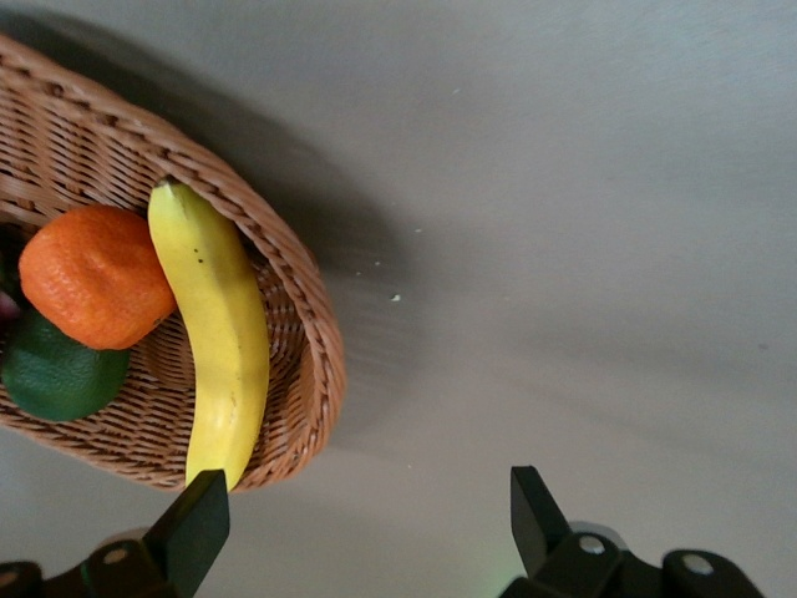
Operator: Does the basket at (79, 146) come before or after the image centre in a left-to-right scan?
(a) after
(b) before
Robot: (b)
Operator: To lose sight of the banana at (203, 258) as quickly as possible by panning, which way should the camera go, right or left?
(a) right
(b) left
Robot: (a)
